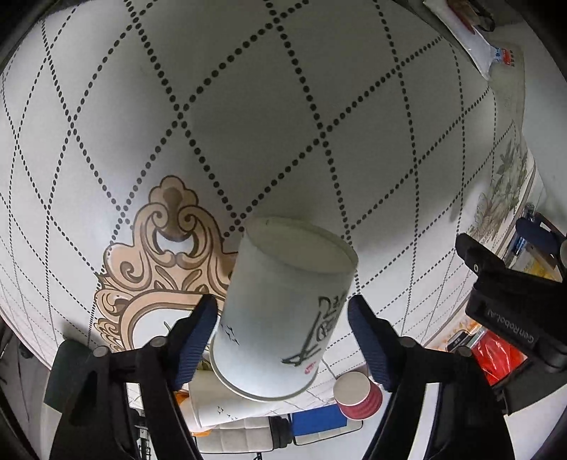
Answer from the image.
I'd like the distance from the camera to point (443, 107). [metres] Around 0.077 metres.
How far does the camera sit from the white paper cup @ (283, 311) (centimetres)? Around 7.6 centimetres.
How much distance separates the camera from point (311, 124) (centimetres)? Around 8.1 centimetres.
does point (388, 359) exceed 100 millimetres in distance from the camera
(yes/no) No.
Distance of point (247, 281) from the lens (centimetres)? Around 8.2 centimetres.
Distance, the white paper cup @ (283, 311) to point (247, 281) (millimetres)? Around 18 millimetres.
